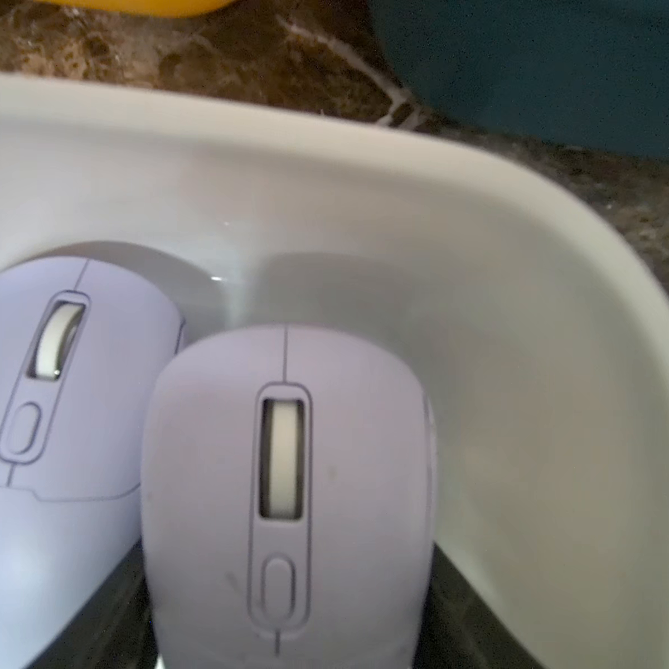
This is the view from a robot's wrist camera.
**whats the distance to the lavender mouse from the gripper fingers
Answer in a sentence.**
The gap is 40 millimetres.

